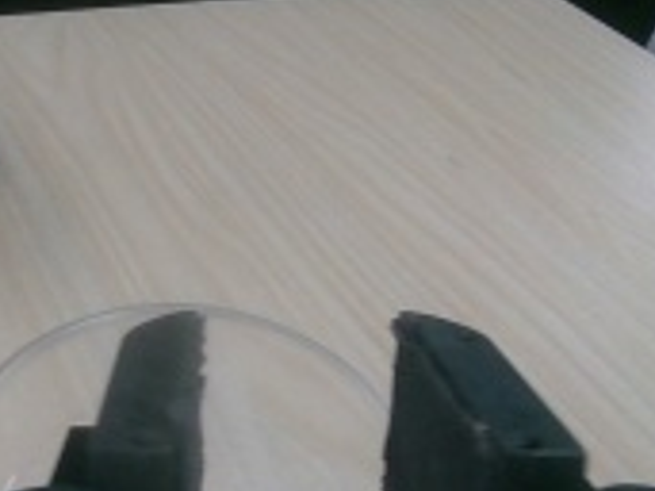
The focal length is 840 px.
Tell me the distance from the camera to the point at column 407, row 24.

Estimated at 49.7 centimetres.

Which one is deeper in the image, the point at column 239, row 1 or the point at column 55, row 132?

The point at column 239, row 1 is the farther one.

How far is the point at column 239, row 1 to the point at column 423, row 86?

approx 12.1 centimetres

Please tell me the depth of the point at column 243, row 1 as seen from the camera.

I'd estimate 48.4 centimetres.

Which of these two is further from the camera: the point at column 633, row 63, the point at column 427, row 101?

The point at column 633, row 63, by depth.

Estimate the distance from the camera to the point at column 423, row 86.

44.1 centimetres or so.

